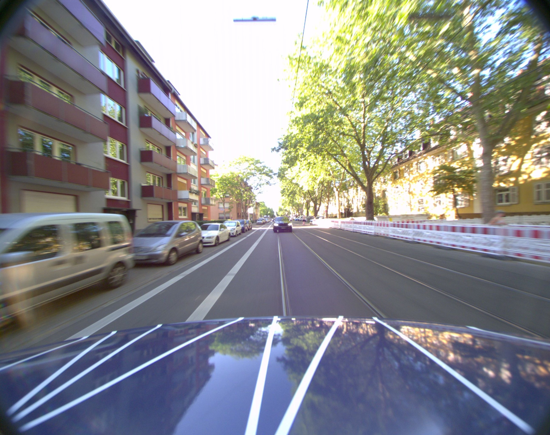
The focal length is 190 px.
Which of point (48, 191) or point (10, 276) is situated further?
point (48, 191)

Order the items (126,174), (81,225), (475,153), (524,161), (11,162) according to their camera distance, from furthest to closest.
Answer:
(475,153) → (524,161) → (126,174) → (11,162) → (81,225)

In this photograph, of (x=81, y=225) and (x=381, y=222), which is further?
(x=381, y=222)

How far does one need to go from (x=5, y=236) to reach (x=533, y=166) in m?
30.0

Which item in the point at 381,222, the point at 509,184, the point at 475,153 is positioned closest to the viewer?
the point at 381,222

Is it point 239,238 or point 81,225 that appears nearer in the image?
point 81,225

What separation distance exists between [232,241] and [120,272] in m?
10.1

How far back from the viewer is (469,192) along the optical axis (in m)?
21.3

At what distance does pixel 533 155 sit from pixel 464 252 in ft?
60.7

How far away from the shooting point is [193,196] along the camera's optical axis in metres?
21.2

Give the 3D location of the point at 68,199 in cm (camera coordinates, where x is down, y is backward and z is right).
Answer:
(-109, -1025, -1100)

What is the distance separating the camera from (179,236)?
24.8 feet

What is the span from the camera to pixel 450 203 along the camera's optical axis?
2461 cm

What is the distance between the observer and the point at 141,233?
738cm

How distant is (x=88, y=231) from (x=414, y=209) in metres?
37.9

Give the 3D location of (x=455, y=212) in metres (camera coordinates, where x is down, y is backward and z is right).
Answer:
(-0.86, -24.14, 22.38)

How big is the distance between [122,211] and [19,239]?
40.4 feet

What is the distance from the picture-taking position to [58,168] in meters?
8.72

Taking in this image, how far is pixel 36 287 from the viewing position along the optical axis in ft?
9.86

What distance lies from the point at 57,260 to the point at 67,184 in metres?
8.58

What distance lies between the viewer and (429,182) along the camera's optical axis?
28.0 meters

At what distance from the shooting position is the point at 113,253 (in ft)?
14.8

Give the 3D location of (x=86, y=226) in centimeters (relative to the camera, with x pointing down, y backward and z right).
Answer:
(14, -400, -392)
